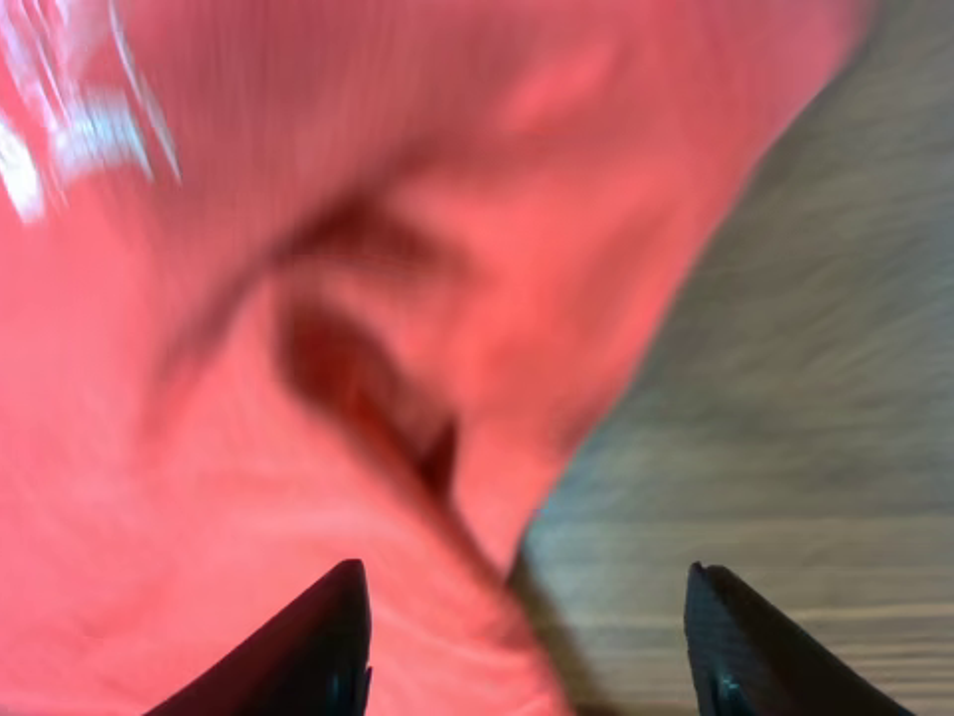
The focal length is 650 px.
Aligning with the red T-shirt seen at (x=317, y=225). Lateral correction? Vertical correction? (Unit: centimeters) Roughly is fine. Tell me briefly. Roughly 4 cm left and 4 cm up.
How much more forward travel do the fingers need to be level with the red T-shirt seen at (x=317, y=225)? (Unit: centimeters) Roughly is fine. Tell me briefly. About 5 cm along the axis.
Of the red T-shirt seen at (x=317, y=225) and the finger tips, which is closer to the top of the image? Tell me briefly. The red T-shirt seen at (x=317, y=225) is nearer the top of the image than the finger tips.
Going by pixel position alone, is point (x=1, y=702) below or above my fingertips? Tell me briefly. In the image, point (x=1, y=702) is below the fingertips.
